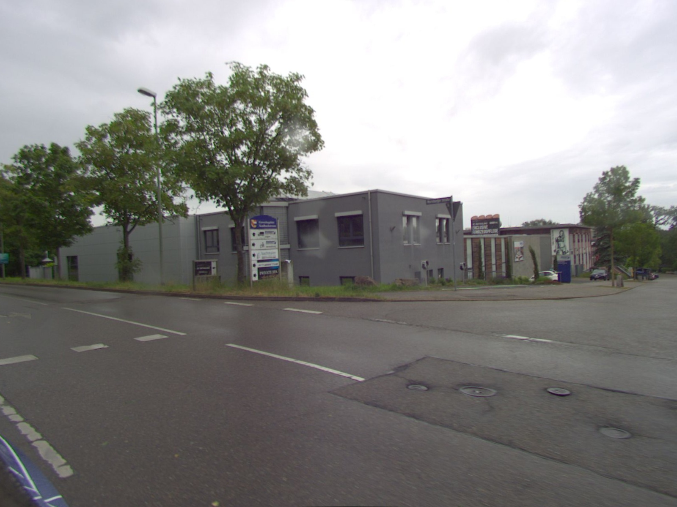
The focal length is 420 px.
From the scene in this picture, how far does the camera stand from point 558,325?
8119mm

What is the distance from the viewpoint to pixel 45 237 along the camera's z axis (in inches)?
1144

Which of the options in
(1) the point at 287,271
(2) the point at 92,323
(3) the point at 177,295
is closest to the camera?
(2) the point at 92,323

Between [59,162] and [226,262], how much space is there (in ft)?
42.4

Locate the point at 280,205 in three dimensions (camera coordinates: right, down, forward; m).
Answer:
(-3.88, -3.09, 28.41)

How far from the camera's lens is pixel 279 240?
16.3 m

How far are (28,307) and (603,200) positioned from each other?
30782 mm

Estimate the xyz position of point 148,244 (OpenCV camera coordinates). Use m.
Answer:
(-16.48, -0.78, 37.32)

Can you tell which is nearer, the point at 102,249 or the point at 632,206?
the point at 632,206

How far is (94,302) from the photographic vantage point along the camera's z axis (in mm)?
15007

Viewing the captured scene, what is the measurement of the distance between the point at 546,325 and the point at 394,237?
1761 centimetres

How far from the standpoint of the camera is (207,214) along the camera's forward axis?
34.3 meters

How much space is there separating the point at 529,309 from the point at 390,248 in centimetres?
1511

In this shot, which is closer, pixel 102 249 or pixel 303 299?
pixel 303 299

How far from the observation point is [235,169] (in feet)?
46.0

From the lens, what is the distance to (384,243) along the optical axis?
2468cm

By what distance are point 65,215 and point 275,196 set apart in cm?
1820

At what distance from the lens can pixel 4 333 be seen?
29.9 ft

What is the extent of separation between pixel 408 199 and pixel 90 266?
35.3 metres

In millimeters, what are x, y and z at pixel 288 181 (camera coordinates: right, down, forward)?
(-2021, -2865, 17318)

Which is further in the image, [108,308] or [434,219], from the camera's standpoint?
[434,219]

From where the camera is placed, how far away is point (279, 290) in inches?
605

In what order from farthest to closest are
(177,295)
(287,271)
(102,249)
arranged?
(102,249) → (287,271) → (177,295)
